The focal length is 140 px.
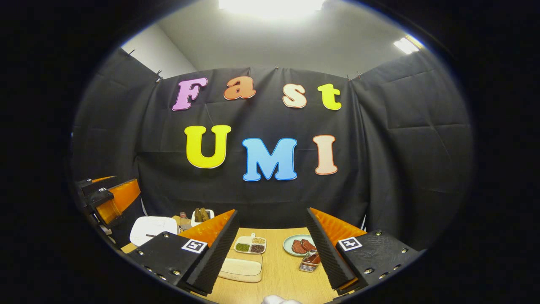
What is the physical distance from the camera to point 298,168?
877 millimetres

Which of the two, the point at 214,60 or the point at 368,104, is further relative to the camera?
the point at 214,60

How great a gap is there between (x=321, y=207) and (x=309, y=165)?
0.35m

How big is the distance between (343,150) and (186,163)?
1108mm

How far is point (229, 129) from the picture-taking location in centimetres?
83.2

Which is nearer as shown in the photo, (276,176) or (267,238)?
(267,238)

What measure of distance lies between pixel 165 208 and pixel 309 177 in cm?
110.6

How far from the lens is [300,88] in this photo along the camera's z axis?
954 millimetres

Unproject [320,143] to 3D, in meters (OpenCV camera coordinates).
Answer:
(0.348, -0.087, 0.910)

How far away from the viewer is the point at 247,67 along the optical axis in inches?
36.73

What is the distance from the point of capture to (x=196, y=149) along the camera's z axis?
31.06 inches

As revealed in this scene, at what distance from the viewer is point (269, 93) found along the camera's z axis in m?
0.91

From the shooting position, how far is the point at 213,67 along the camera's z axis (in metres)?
1.90

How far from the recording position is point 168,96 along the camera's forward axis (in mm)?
770

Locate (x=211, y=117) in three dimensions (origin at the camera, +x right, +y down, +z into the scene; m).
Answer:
(-0.396, -0.283, 0.828)

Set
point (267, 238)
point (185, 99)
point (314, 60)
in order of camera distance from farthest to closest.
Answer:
point (314, 60) → point (185, 99) → point (267, 238)

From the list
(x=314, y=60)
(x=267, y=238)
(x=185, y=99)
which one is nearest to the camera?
(x=267, y=238)

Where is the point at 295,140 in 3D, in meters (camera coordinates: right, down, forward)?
(0.162, -0.107, 0.889)

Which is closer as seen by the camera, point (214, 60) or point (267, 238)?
point (267, 238)

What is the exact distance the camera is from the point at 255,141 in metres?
0.85

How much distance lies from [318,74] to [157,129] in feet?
4.87

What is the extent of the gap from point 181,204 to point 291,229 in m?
0.76

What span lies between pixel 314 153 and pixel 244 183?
20.18 inches
